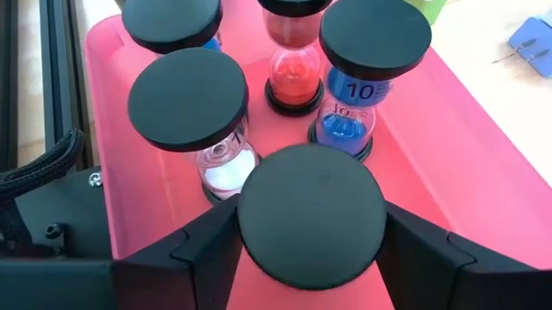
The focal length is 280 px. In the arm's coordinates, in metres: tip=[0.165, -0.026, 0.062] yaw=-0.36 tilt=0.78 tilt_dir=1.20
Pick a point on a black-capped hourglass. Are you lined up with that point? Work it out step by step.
Black-capped hourglass: at (311, 214)
Going straight down, the gripper lands at: (304, 206)
Error right in the picture: about -0.001 m
Error up in the picture: about -0.010 m
Picture right, in the arm's axes = (cos(yaw), sin(yaw)) = (cos(-0.36), sin(-0.36)) = (0.936, -0.352)
Picture up, in the arm's axes = (-sin(yaw), cos(yaw)) = (0.352, 0.936)
Move = error right * picture right + error up * picture up = -0.001 * (0.936, -0.352) + (-0.010) * (0.352, 0.936) = (-0.004, -0.009) m
Goal = tip + move = (0.165, -0.026) + (-0.004, -0.009) = (0.161, -0.035) m
Length of the move = sqrt((-0.004)^2 + (-0.009)^2) = 0.010 m
Lined up (within 0.02 m)? 0.010 < 0.02, so yes
